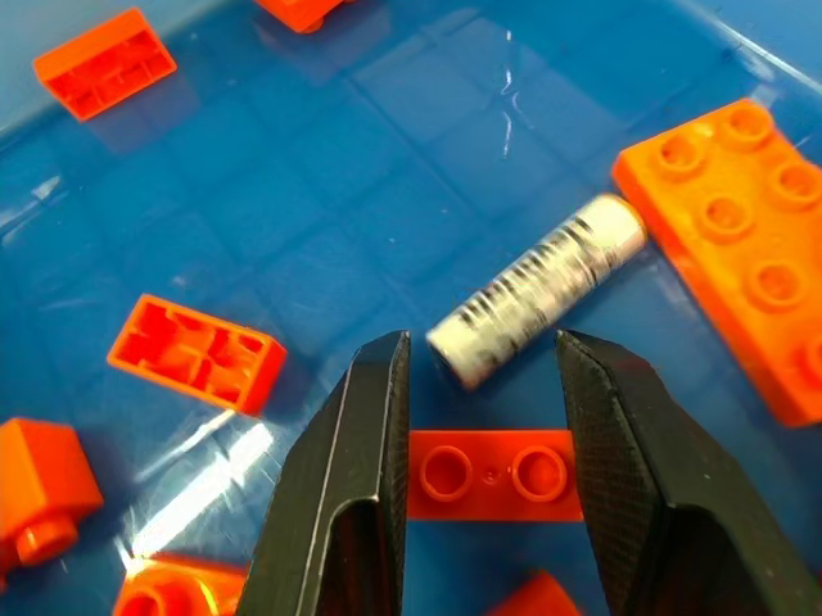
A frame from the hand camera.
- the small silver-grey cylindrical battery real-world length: 5 cm
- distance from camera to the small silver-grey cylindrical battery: 11 cm
